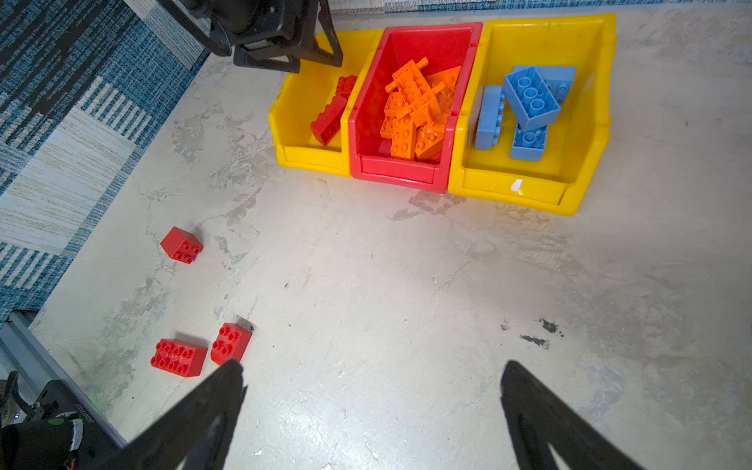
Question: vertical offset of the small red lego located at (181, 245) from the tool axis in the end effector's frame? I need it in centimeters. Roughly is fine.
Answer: down 10 cm

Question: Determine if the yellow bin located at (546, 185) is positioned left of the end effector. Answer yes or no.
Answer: no

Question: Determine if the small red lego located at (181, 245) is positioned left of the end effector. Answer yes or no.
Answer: yes

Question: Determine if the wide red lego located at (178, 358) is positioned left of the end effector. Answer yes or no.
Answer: yes

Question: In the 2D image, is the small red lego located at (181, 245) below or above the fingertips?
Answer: above

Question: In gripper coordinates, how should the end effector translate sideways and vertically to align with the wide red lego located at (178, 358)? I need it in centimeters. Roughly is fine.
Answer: left 24 cm; down 19 cm

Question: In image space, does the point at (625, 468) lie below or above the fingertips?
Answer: below

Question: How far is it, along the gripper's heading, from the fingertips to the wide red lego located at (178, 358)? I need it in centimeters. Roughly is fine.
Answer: around 17 cm

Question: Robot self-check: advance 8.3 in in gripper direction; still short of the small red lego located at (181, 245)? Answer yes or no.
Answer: yes

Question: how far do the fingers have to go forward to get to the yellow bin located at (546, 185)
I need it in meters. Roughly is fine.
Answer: around 0.18 m

